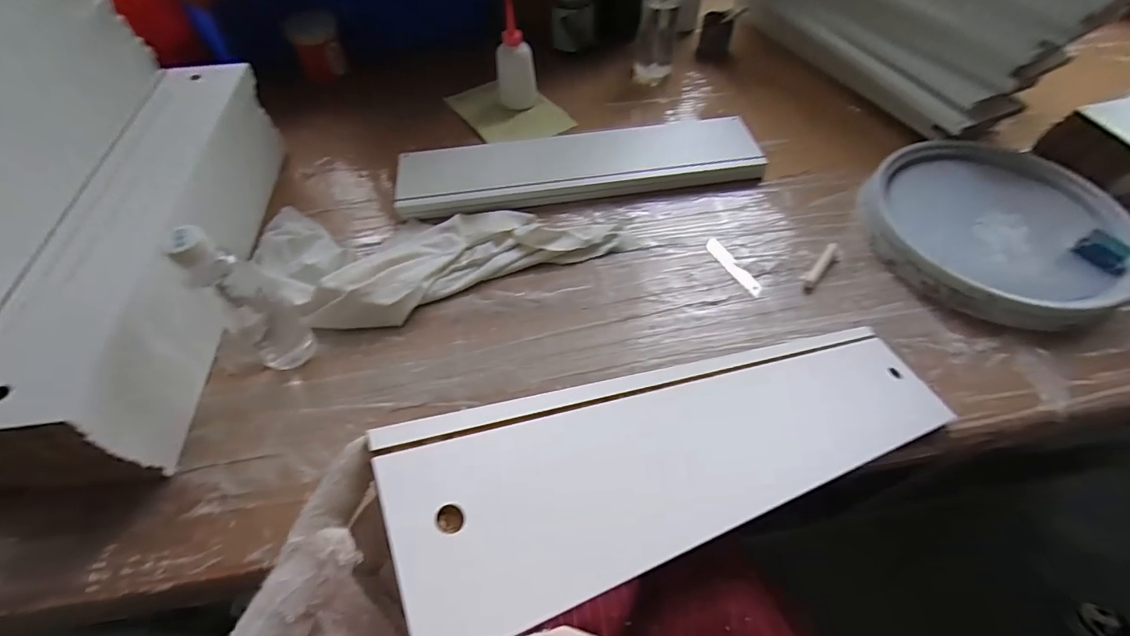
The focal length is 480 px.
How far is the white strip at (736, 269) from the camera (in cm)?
59.9
